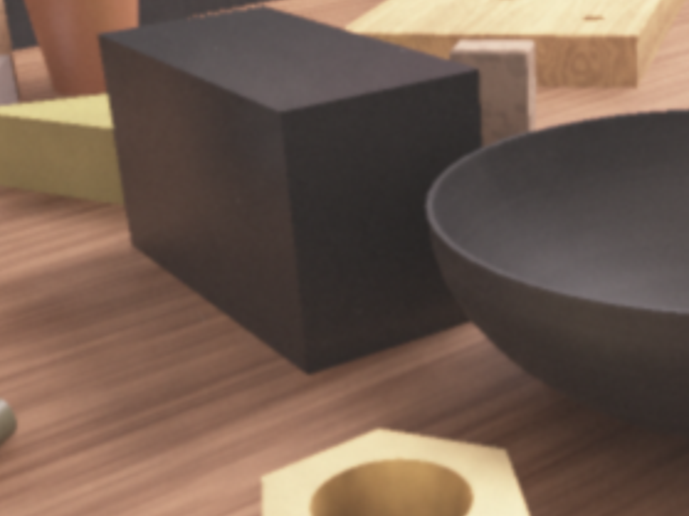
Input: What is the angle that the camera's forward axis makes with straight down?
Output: 69 deg
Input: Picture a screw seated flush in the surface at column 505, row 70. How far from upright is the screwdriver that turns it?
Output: 90 deg
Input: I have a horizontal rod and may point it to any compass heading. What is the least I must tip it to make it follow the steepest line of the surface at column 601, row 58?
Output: 90 deg
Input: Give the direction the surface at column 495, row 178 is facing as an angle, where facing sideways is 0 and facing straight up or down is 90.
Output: 12 deg
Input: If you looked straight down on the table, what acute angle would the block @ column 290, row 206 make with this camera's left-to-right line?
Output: 60 deg
